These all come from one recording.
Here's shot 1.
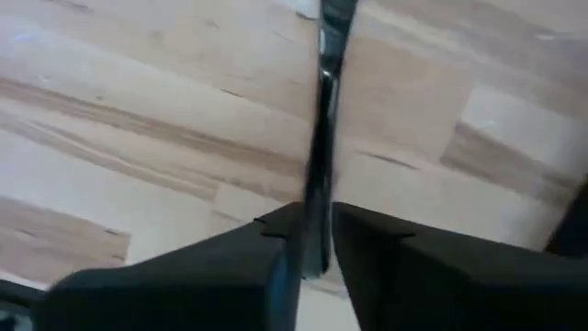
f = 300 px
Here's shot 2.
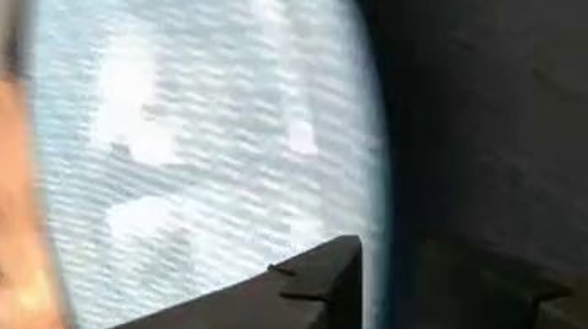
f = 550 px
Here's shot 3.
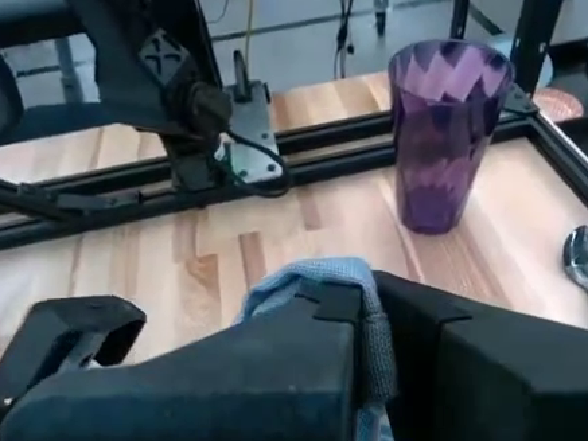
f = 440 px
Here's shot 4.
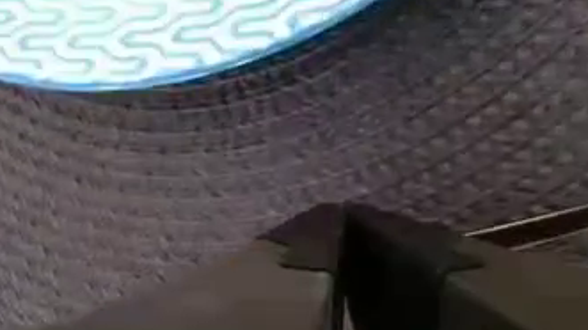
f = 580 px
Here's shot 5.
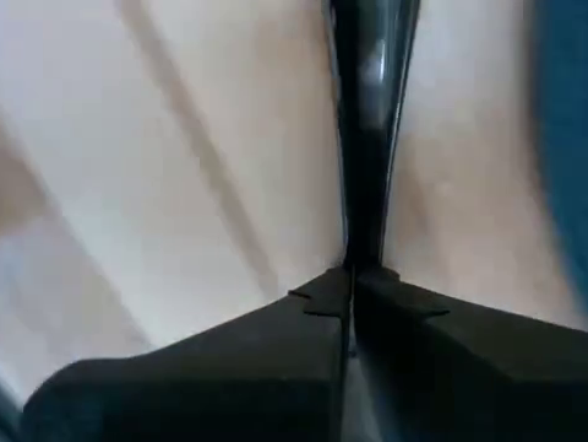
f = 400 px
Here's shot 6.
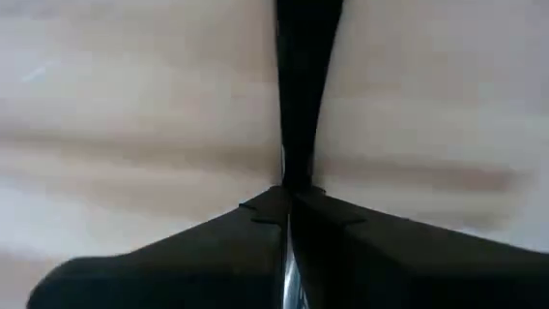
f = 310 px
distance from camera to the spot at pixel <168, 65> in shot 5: 9.1 cm.
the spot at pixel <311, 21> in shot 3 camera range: 222.0 cm.
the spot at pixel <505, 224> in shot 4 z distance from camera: 11.5 cm.
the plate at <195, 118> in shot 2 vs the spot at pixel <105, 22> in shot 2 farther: The spot at pixel <105, 22> in shot 2.
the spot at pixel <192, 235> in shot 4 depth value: 13.7 cm.
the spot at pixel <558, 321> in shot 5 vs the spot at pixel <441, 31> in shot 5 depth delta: 2.9 cm.
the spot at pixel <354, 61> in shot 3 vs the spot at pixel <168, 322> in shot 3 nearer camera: The spot at pixel <168, 322> in shot 3.
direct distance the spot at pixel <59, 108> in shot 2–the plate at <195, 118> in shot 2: 10.6 cm.
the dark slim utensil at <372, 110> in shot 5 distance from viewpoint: 9.4 cm.
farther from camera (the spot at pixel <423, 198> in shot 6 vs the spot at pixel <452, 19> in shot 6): The spot at pixel <423, 198> in shot 6.
